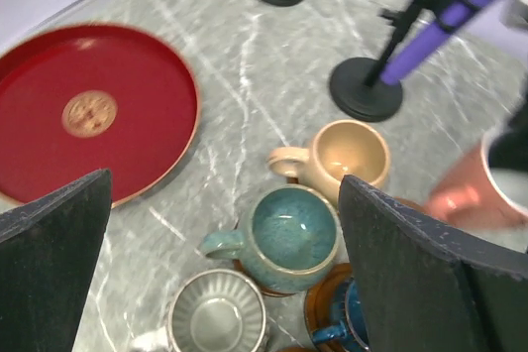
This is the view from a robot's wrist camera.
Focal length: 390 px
[request] Horizontal alignment with the teal cup seen at <284, 239> requires moving which way, left or right?
[reply] right
[request] Does the beige cup seen at <348, 147> appear on the left or right relative to the tool tip?
[reply] right
[request] distance camera the teal cup seen at <284, 239>
(in cm)
[reply] 44.8
[request] Please tell me the depth of the beige cup seen at <348, 147> as seen from the camera. (in cm)
[reply] 48.6
